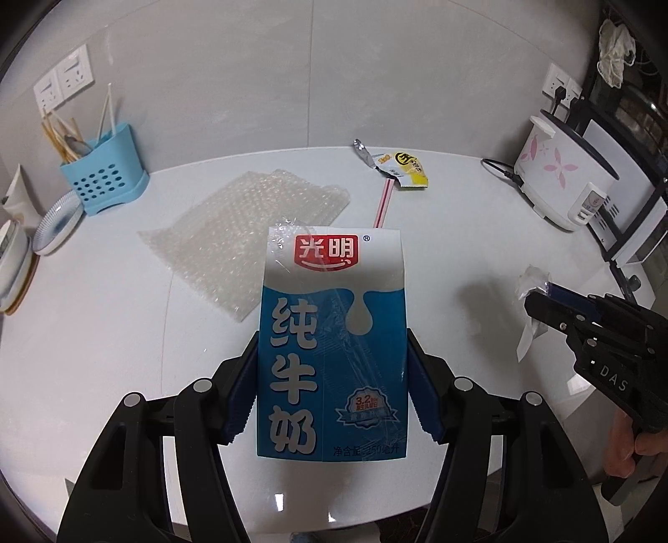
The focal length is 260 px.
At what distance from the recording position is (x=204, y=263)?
0.941ft

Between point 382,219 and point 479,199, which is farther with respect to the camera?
point 479,199

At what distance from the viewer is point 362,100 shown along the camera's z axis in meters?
0.370

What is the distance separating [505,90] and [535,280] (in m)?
0.466

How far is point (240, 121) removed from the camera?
0.365m

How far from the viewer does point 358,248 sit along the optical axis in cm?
11.4

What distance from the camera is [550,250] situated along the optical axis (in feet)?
1.155

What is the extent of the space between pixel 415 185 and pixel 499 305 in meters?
0.218

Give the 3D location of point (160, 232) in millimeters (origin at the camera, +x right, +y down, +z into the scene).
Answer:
(-251, -63, 313)

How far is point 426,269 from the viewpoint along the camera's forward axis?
0.997 ft

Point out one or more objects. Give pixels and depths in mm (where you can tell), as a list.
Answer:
- red-striped straw (383,203): 366 mm
- white table (105,334)
- yellow snack wrapper (407,169): 386 mm
- blue utensil holder (105,176)

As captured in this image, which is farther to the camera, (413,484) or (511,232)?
(511,232)

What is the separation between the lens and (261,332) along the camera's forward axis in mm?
101

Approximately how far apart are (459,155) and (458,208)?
20.9cm

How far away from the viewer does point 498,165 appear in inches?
19.39

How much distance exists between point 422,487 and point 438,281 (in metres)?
0.234

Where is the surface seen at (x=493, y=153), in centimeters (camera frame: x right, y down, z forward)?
(39.5, -29.5, 48.4)

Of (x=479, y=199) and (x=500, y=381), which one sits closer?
(x=500, y=381)
